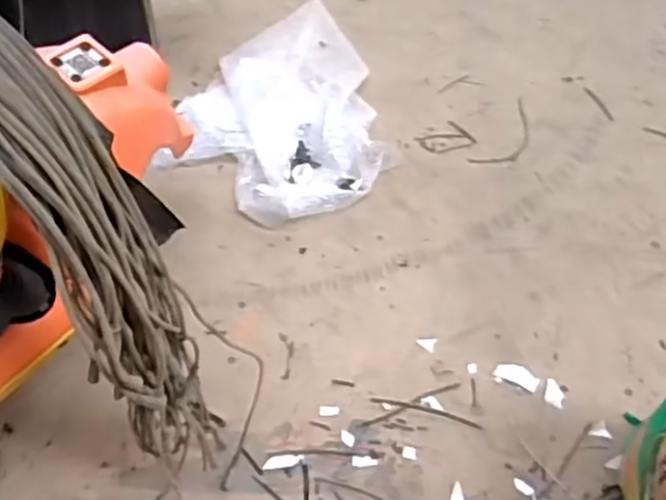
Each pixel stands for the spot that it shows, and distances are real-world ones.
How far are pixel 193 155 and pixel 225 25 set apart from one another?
0.39m

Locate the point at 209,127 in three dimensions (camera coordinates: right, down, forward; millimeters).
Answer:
(-198, -196, 1146)

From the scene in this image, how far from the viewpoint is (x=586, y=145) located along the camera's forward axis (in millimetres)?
1158

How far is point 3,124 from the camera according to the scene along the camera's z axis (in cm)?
37.6

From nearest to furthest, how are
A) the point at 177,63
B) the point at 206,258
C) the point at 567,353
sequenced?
the point at 567,353 < the point at 206,258 < the point at 177,63

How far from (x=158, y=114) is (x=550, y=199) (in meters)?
0.61

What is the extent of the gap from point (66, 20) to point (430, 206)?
62.3cm

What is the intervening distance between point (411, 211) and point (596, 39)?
1.923 ft

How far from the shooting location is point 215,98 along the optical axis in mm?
1188

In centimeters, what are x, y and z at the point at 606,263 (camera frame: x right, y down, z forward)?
(37.7, 1.8, 101.5)

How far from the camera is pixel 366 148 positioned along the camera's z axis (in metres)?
1.12

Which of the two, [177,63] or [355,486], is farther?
[177,63]

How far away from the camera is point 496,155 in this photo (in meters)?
1.15

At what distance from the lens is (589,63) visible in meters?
1.31

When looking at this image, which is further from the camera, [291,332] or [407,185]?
[407,185]

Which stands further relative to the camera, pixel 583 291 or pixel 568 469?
pixel 583 291

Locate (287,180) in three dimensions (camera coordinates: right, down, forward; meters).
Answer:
(-0.070, -0.106, 1.088)

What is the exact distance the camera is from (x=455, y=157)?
1.15 m

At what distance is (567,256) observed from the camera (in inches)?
40.24

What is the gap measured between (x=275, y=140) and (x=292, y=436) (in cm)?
47.7

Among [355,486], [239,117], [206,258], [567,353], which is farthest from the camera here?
[239,117]

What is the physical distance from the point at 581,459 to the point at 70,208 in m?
0.66

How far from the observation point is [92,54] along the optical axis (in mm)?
677
